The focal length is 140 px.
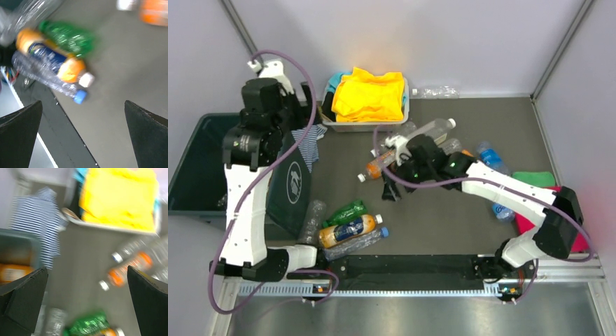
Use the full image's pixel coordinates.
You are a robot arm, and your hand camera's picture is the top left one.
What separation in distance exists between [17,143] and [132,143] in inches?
3.81

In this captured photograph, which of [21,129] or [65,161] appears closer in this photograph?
[21,129]

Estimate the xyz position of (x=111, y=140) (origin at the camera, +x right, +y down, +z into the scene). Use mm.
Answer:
(67, 135, 325)

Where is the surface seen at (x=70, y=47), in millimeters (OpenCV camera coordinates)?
(-30, -81, 301)

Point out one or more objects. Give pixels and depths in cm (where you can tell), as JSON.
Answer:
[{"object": "black rail", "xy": [62, 140], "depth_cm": 38.1}, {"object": "orange blue-labelled bottle", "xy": [50, 58], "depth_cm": 31.0}, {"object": "clear blue-capped bottle", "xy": [45, 78]}]

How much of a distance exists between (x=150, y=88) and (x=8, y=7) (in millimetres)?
400

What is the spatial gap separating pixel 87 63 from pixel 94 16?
0.364 feet

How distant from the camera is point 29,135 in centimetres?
11.5

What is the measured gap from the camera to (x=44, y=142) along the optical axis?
0.407 metres

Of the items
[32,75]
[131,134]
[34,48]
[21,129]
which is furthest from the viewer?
[32,75]

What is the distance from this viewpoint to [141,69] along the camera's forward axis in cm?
28.8

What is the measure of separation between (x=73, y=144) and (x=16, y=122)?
30.8 cm

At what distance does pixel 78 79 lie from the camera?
30.5 cm

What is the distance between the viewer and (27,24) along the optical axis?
1.185 feet

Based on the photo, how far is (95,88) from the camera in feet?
1.096

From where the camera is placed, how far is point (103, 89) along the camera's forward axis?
1.070ft

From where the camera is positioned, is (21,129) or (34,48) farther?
(34,48)

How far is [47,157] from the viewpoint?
1.333 feet
